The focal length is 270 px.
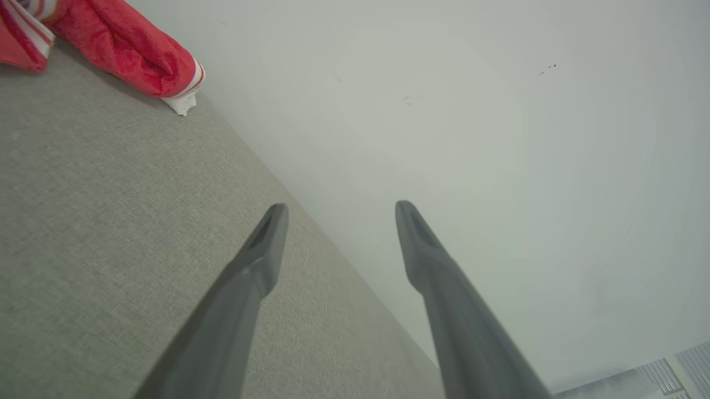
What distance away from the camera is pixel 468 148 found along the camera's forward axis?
596 mm

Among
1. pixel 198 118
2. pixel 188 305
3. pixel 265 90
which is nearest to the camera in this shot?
pixel 188 305

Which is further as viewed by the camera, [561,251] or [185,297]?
[561,251]

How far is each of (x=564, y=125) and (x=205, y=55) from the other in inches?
29.76

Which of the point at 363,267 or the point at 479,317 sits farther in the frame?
the point at 363,267

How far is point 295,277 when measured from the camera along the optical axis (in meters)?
0.33

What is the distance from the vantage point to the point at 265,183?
40.2 centimetres

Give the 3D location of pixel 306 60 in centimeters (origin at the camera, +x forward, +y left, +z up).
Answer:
(51.8, 9.0, 25.2)

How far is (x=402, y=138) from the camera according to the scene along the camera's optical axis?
1.914 ft

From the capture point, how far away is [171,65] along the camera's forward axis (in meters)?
0.26

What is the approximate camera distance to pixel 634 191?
644mm

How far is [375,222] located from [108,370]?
56.4 cm

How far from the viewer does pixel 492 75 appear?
20.99 inches

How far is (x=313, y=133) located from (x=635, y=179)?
2.553 ft

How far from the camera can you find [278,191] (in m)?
0.42

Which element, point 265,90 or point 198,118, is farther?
point 265,90

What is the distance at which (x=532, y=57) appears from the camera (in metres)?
0.52

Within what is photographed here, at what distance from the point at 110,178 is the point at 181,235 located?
0.218 feet

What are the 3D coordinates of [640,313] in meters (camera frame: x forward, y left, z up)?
(0.833, -0.945, -0.404)

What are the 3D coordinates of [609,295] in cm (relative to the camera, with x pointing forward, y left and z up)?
(79.6, -78.6, -32.1)

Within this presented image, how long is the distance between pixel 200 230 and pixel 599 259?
0.98 meters

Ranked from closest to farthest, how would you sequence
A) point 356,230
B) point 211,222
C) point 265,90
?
point 211,222
point 265,90
point 356,230

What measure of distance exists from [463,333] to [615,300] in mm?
1133
